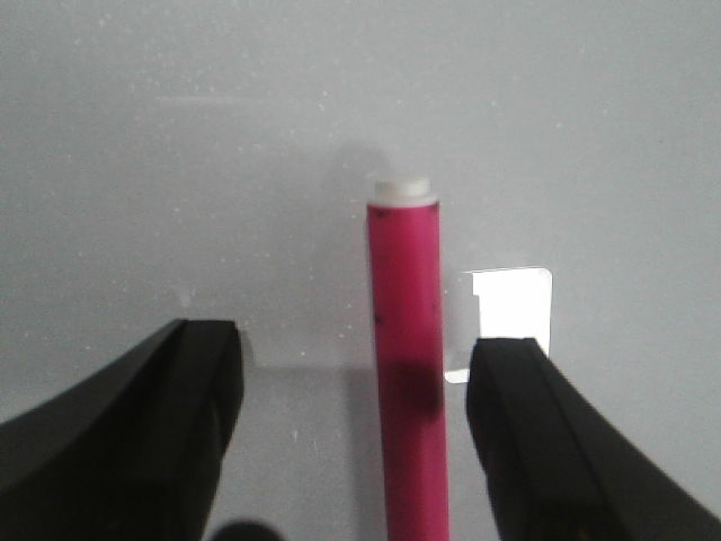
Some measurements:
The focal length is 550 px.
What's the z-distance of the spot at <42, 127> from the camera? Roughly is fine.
The estimated depth of the spot at <42, 127> from the camera is 4 inches.
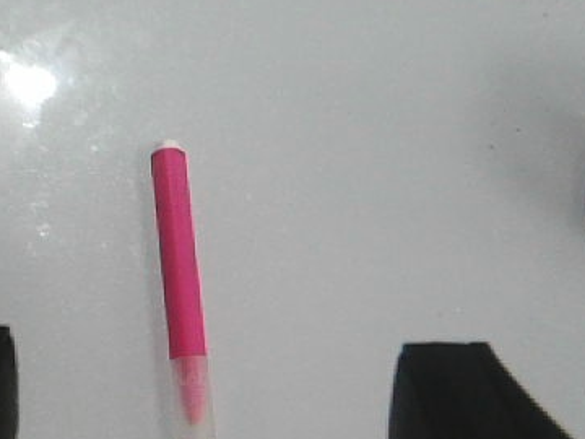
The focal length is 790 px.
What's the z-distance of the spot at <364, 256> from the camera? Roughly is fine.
The estimated depth of the spot at <364, 256> from the camera is 14 inches.
